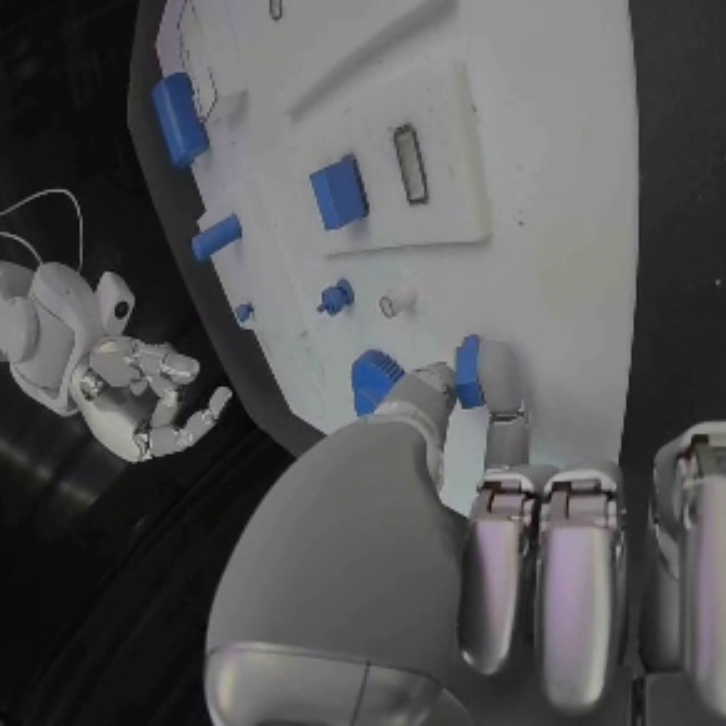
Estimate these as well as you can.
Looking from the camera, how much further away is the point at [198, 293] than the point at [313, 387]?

0.233 metres

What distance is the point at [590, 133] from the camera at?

0.072 metres

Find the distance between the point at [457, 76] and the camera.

0.091 metres

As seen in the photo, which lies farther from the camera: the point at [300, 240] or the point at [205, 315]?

The point at [205, 315]

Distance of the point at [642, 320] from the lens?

0.080 metres

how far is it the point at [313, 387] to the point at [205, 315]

0.358 metres

